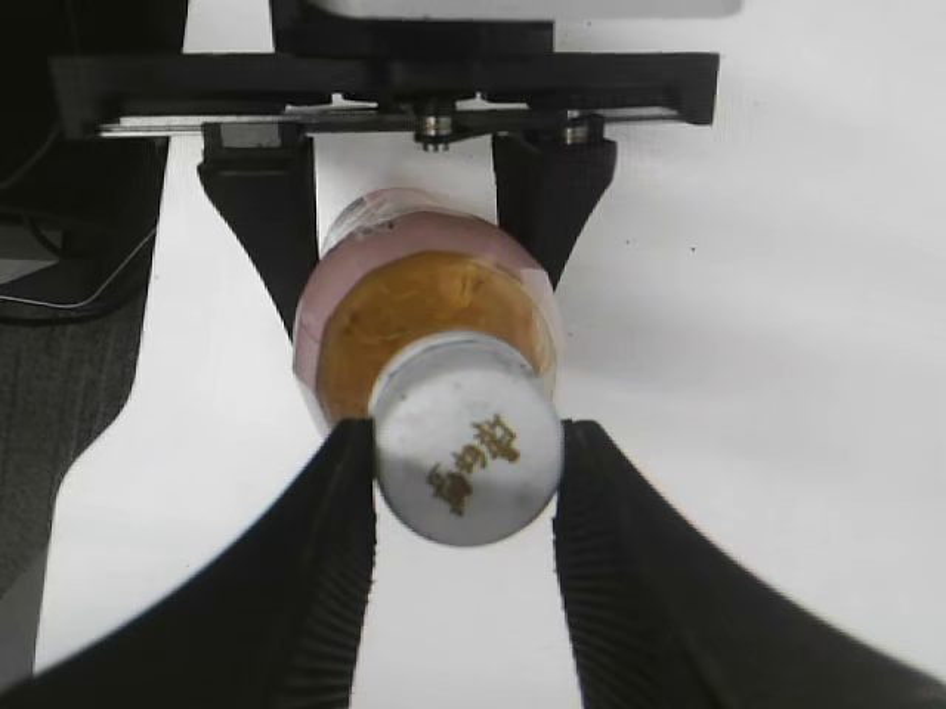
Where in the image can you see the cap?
column 466, row 463
